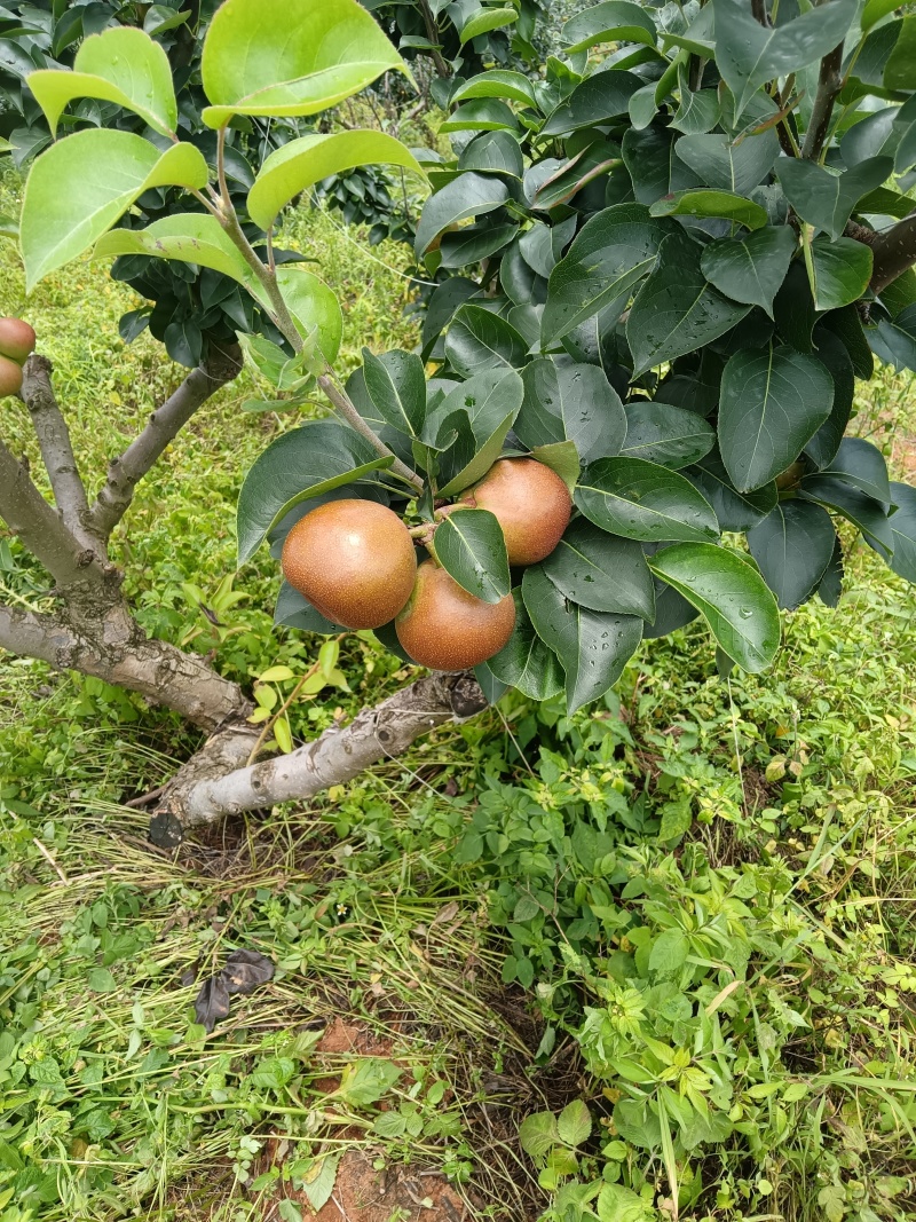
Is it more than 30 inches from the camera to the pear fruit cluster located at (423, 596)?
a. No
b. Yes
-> a
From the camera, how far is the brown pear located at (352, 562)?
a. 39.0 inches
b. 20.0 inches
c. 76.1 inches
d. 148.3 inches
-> b
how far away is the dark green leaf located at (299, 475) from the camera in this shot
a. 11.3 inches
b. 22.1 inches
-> b
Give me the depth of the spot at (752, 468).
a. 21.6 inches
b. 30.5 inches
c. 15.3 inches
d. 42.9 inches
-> a
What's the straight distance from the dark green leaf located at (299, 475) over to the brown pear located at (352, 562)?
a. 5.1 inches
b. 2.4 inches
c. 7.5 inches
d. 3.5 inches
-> d
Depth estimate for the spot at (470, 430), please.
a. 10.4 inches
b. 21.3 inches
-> b
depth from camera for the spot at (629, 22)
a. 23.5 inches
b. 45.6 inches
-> a
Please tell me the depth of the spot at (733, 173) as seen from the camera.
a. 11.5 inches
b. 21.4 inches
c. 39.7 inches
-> b
